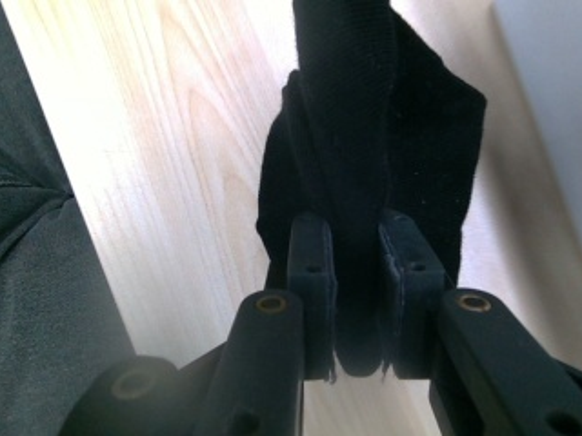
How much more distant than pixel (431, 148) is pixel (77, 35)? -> approx. 1.8in
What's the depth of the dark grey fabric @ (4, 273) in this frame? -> approx. 10.5in
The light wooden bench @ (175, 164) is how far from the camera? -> approx. 7.4in
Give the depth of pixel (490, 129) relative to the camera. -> approx. 6.8in
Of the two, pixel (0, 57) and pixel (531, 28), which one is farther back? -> pixel (0, 57)
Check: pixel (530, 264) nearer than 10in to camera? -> yes
